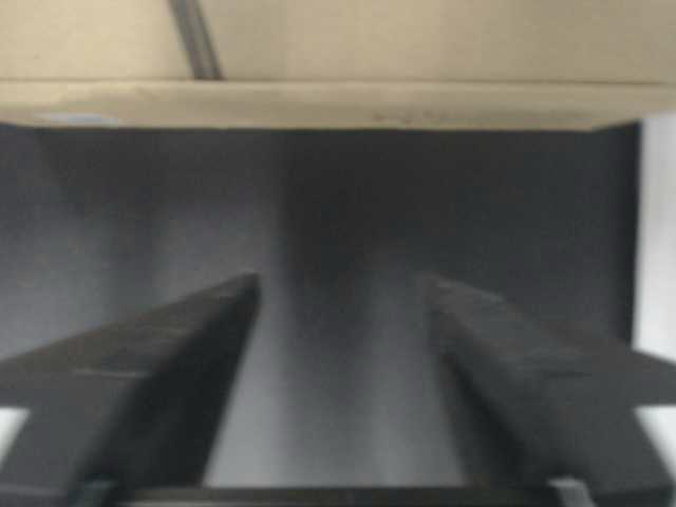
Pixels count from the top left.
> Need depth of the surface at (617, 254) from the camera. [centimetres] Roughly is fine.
In this image, the depth of the surface at (617, 254) is roughly 25 centimetres.
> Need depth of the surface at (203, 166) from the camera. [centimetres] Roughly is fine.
The camera sees the surface at (203, 166) at a depth of 25 centimetres.
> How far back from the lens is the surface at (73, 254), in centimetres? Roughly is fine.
The z-distance from the camera to the surface at (73, 254) is 25 centimetres.
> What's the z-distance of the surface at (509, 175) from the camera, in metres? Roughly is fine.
The depth of the surface at (509, 175) is 0.25 metres.
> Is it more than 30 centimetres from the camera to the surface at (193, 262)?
no
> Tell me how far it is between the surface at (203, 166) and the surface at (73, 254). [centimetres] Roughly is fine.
The 3D distance between the surface at (203, 166) and the surface at (73, 254) comes to 6 centimetres.
